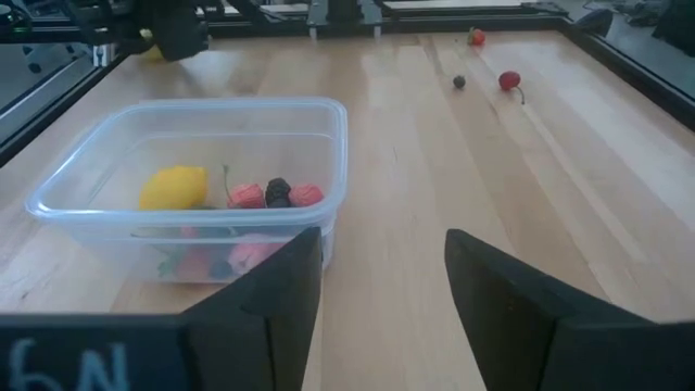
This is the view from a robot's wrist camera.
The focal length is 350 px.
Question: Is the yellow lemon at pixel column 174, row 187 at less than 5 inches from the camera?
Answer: Nope.

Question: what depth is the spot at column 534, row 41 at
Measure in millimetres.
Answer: Around 545 millimetres.

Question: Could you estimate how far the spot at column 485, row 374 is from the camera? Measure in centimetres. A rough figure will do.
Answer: Around 8 centimetres.

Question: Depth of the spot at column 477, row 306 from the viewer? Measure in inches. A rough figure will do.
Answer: Around 3 inches.

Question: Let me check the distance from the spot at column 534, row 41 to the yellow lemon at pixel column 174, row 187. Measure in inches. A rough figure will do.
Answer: Around 22 inches.

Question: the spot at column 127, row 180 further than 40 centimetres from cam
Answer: Nope.

